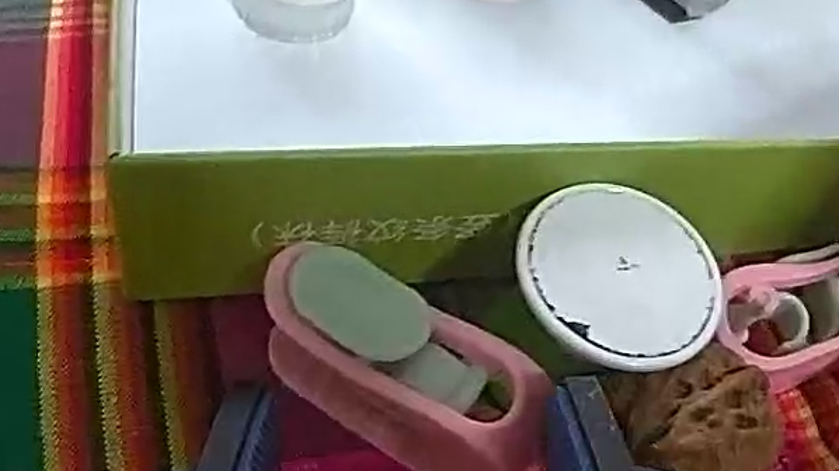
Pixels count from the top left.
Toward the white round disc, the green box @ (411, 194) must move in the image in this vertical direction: down.
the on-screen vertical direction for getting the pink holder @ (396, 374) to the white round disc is up
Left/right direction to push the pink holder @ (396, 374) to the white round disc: right.
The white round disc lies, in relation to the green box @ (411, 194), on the right side of it in the image.
